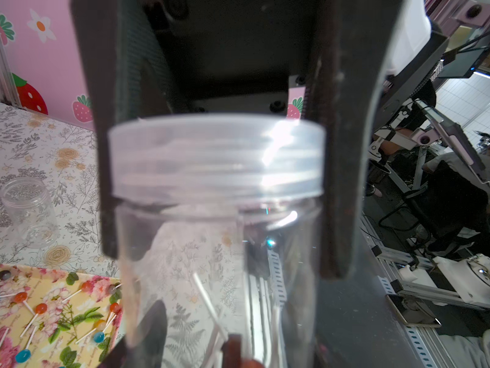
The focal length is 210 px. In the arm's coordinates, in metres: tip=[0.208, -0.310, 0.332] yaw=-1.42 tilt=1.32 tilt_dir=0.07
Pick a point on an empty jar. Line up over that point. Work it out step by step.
Empty jar: at (29, 210)
Going straight down, the gripper lands: below the image
Gap right in the image ≈ -0.263 m
Gap up in the image ≈ 0.190 m
Image right, in the arm's axes = (cos(yaw), sin(yaw)) = (cos(-1.42), sin(-1.42)) = (0.150, -0.989)
Image up, in the arm's axes = (-sin(yaw), cos(yaw)) = (0.989, 0.150)
Move = gap right × image right + gap up × image up = -0.263 × (0.150, -0.989) + 0.190 × (0.989, 0.150) = (0.148, 0.289) m
Goal = tip + move = (0.208, -0.310) + (0.148, 0.289) = (0.356, -0.021) m
Length of the move = √(0.148² + 0.289²) = 0.325 m
Lined up already (within 0.02 m)? 0.325 ≥ 0.02, so no
